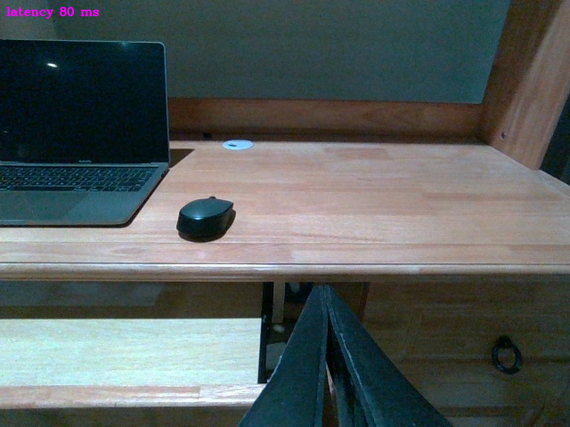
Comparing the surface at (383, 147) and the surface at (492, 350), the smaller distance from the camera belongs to the surface at (492, 350).
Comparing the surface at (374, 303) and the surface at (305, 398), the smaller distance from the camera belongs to the surface at (305, 398).
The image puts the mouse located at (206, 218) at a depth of 16 inches.
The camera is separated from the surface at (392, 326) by 17 inches.
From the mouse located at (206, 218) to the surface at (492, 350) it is 16 inches.
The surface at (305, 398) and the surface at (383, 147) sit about 29 inches from each other.
